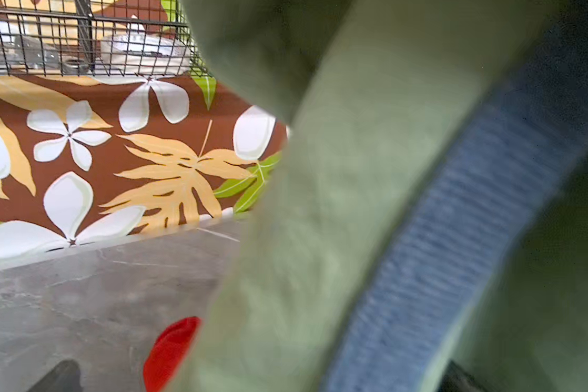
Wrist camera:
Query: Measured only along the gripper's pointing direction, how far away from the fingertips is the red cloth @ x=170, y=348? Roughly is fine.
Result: That'd be 7 in.
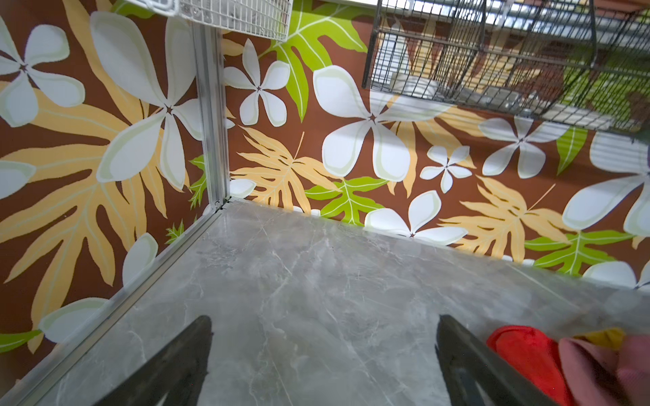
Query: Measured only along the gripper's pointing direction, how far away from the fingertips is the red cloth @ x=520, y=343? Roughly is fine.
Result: That'd be 4 in.
